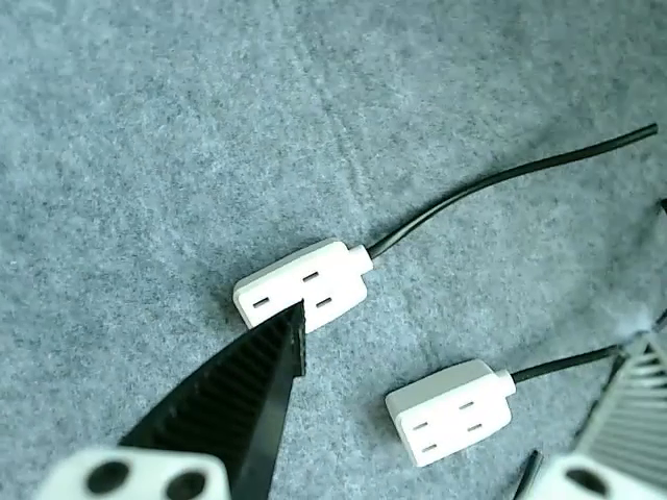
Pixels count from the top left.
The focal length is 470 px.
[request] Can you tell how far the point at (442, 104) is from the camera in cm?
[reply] 19.7
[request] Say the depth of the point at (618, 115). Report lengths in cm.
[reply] 20.6
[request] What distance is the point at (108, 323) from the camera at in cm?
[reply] 19.7
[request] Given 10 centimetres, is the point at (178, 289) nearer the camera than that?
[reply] nope
